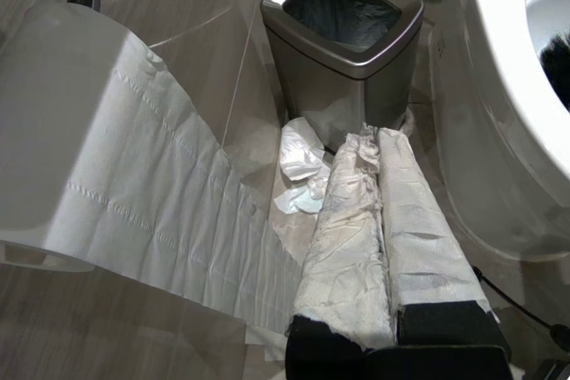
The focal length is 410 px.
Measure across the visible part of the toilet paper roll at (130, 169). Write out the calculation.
True size ≈ 10.1 cm
Opposite edges: (101, 267), (163, 62)
Size in the image = √((163 − 101)² + (267 − 62)²) = 214 px
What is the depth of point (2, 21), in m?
0.215
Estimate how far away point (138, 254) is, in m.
0.190
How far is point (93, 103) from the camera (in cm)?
16.6
